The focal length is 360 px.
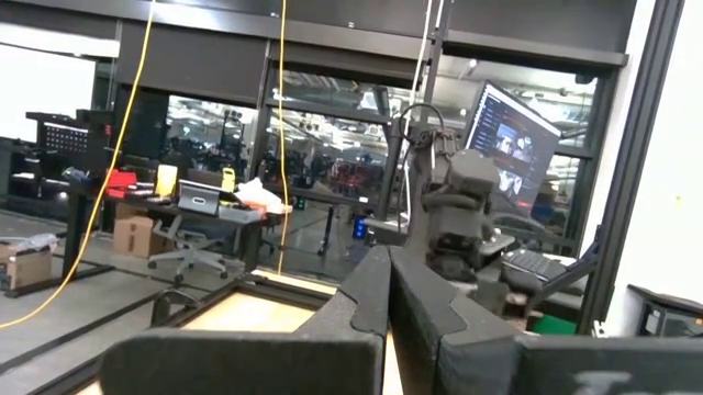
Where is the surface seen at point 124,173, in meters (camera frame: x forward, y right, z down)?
(2.189, -1.428, -0.168)

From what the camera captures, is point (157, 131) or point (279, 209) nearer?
point (279, 209)

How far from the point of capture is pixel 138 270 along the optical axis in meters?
2.853

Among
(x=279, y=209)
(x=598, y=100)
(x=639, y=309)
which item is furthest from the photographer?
(x=598, y=100)

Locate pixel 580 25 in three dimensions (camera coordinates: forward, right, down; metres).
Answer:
(2.847, 1.830, -1.421)

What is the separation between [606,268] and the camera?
656 mm

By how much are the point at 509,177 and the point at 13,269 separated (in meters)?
2.848

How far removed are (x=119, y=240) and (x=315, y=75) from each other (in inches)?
89.69

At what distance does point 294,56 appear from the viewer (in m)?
3.082

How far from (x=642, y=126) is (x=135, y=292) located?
2900 millimetres

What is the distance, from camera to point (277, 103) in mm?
3271

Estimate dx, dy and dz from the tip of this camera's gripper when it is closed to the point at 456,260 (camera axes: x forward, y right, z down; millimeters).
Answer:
(319, 113, 53)

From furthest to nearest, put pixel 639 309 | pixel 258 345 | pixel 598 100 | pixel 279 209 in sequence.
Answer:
pixel 598 100 > pixel 639 309 > pixel 279 209 > pixel 258 345

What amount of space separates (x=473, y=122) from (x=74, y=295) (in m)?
2.652

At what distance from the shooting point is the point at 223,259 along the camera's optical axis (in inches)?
123.37

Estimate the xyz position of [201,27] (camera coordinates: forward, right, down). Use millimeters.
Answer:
(3106, -1349, -1526)

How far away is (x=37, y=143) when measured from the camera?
2.062 m

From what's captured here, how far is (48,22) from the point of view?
3220mm

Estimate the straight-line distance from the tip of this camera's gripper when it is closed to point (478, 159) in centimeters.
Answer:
40.9

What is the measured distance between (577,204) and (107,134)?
3.612 meters

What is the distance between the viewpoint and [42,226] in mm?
3150

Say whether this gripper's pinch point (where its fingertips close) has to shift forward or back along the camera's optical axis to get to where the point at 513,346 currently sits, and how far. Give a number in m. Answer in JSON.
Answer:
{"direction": "back", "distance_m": 0.073}

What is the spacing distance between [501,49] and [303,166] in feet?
6.631

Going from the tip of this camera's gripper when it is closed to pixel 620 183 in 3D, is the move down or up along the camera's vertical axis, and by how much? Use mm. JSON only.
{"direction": "up", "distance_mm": 51}

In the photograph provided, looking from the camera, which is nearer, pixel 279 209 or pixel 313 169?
pixel 279 209

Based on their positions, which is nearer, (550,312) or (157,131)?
(550,312)

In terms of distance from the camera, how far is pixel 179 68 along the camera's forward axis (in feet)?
10.440
